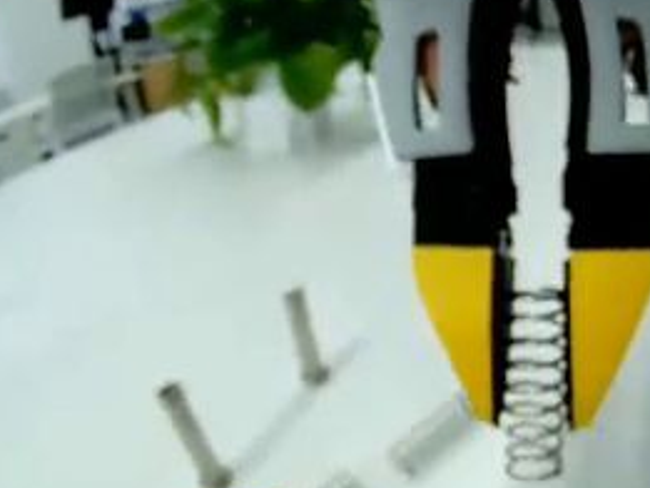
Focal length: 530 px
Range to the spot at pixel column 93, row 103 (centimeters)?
282.5
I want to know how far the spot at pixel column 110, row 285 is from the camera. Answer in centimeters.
43.7
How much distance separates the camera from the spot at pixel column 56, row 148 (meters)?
2.664
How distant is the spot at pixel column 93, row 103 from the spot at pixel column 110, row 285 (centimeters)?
280.1
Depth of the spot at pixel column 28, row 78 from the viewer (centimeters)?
409.9
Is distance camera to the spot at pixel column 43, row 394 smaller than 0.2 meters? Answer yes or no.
No
